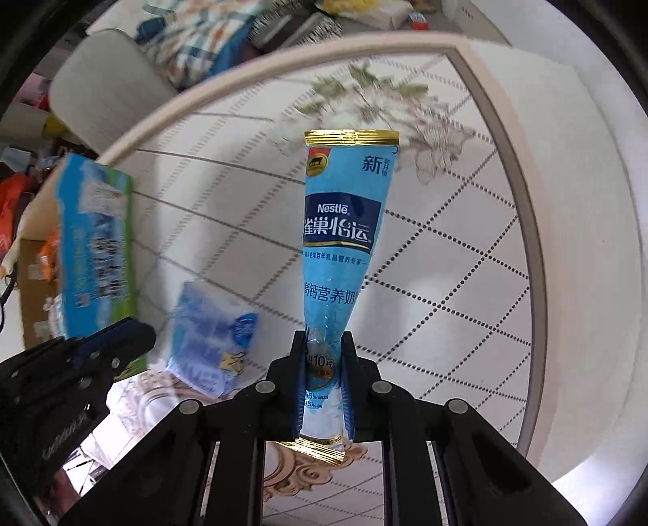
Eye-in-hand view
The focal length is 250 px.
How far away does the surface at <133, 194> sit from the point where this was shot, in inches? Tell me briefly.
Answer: Along the camera's viewing axis, the surface at <133, 194> is 9 inches out.
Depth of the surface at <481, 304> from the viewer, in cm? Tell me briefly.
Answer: The depth of the surface at <481, 304> is 18 centimetres.
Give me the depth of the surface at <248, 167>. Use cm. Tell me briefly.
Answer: The estimated depth of the surface at <248, 167> from the camera is 21 centimetres.
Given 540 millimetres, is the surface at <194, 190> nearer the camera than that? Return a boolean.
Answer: true
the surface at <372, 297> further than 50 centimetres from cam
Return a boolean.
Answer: false
